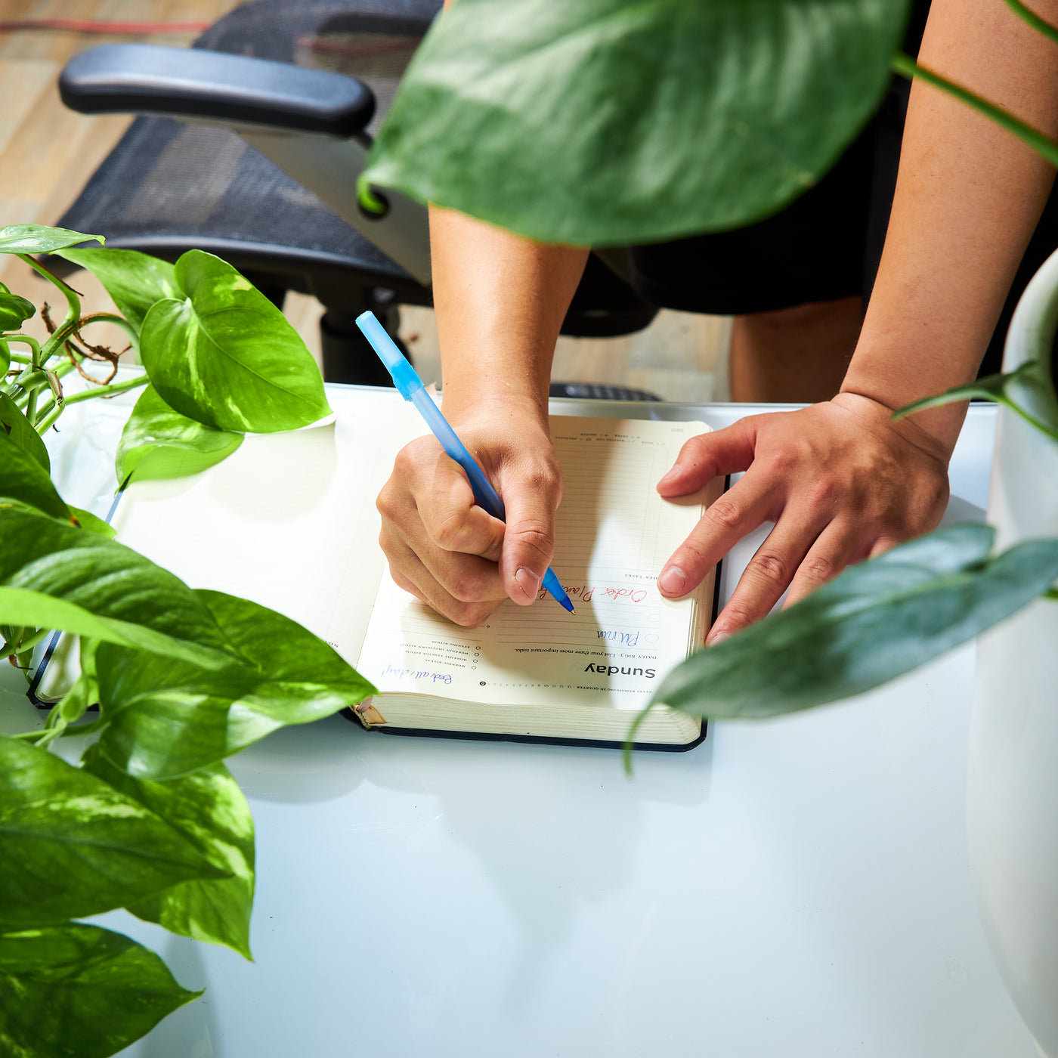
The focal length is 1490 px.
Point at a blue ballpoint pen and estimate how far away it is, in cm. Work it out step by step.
Position in the image: (443, 431)
Endpoints: (361, 314), (573, 613)
Size in the image = √((573 − 361)² + (613 − 314)²) = 367 px
True size ≈ 15.9 cm
Depth = focal length × true size / size in the image = 1490 × 15.9 / 367 = 64.6 cm
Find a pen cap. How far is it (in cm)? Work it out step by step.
Position in the image: (389, 354)
Endpoints: (362, 312), (414, 391)
Size in the image = √((414 − 362)² + (391 − 312)²) = 95 px
True size ≈ 4.1 cm
Depth = focal length × true size / size in the image = 1490 × 4.1 / 95 = 64.3 cm
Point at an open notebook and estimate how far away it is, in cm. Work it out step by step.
Position in the image: (409, 648)
Endpoints: (118, 505), (705, 627)
Size in the image = √((705 − 118)² + (627 − 505)²) = 600 px
True size ≈ 26.7 cm
Depth = focal length × true size / size in the image = 1490 × 26.7 / 600 = 66.3 cm
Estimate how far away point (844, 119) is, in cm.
33.8
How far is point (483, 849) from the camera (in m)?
0.59
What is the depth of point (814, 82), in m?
0.34
